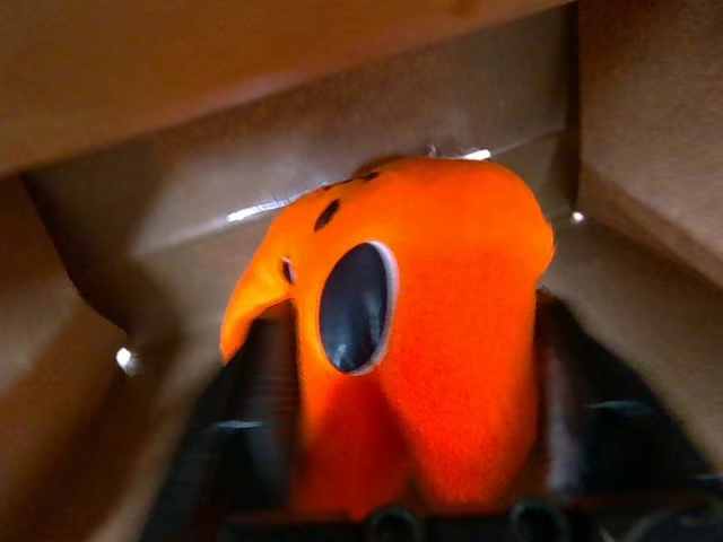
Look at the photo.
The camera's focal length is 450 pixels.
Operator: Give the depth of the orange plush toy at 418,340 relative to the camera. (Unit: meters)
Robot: 0.074 m
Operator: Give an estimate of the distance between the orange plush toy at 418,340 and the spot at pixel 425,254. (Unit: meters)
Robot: 0.015 m
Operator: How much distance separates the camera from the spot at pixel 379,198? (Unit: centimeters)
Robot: 8.8 cm
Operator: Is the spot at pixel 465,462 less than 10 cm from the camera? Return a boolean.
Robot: true
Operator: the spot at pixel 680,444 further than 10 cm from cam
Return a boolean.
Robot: false
